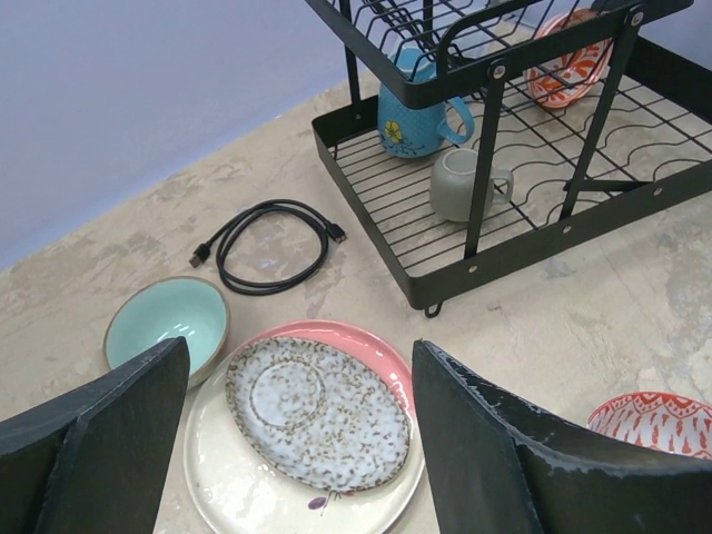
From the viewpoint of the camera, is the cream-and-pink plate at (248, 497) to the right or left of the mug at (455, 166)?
Left
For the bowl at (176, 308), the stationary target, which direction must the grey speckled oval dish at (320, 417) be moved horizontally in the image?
Left
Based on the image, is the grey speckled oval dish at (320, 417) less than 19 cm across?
Yes
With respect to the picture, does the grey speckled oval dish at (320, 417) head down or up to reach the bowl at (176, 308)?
Up
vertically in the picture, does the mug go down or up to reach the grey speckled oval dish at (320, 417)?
Down
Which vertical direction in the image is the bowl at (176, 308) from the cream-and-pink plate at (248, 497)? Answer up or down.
Up
